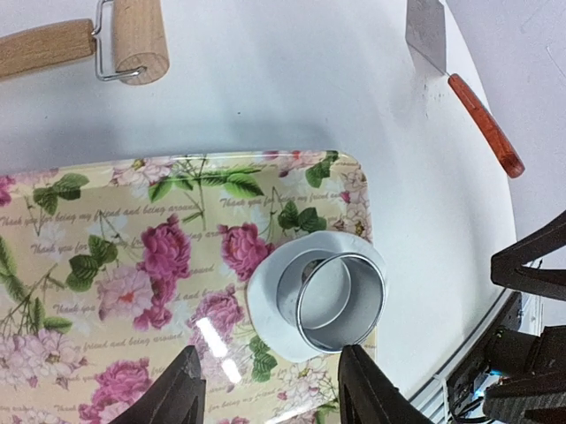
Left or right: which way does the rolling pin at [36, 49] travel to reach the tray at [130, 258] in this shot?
Right.

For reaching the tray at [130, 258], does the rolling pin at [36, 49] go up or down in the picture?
Down.

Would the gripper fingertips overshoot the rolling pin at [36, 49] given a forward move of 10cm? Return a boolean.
True

